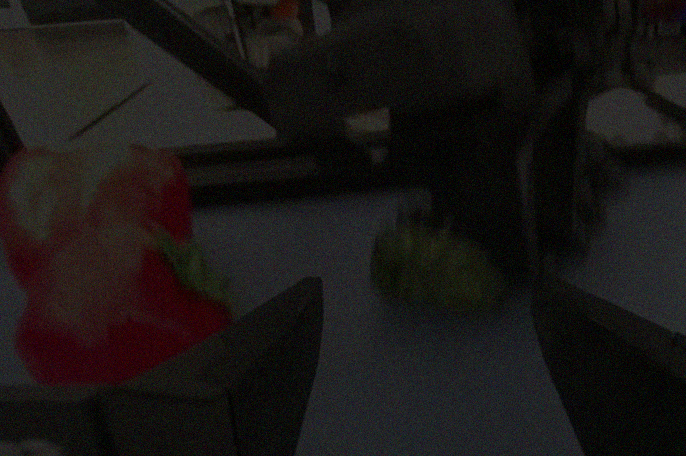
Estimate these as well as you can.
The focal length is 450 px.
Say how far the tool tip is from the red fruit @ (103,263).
About 100 mm

